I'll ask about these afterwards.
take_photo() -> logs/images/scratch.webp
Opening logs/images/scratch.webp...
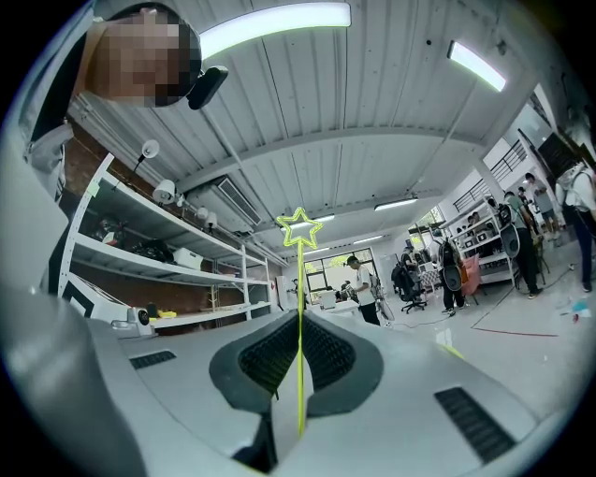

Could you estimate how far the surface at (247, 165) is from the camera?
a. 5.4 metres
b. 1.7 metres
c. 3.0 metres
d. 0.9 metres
b
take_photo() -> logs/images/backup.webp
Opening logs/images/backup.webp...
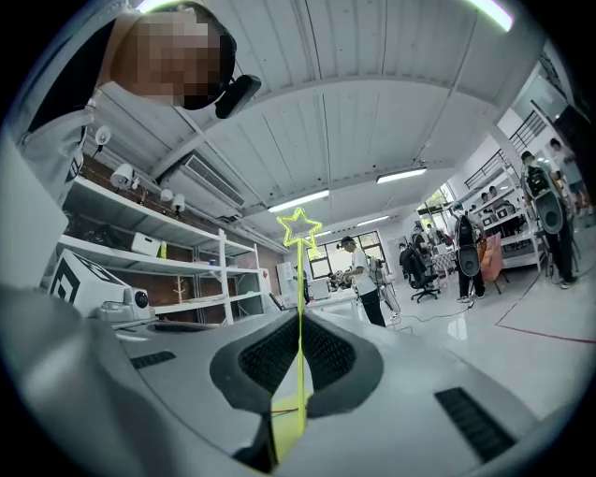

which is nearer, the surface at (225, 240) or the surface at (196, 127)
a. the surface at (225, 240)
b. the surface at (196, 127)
b
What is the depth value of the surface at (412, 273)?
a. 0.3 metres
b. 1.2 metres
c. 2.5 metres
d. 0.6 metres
c
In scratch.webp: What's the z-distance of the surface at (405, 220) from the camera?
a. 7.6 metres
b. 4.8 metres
b
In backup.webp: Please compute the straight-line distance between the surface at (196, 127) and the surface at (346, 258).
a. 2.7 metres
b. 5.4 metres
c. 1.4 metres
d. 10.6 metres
b
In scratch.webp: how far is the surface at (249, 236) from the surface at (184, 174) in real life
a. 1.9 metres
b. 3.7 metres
a
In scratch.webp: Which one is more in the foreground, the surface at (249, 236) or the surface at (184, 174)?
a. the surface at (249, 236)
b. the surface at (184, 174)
b
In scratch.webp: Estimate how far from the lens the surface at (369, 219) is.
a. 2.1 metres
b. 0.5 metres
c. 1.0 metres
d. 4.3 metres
d
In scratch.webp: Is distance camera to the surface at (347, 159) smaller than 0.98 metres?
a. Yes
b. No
b
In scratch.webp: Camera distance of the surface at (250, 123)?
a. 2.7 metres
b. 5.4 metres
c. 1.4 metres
c
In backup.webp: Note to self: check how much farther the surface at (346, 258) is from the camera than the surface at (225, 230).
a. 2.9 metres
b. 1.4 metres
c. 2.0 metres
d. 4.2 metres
c
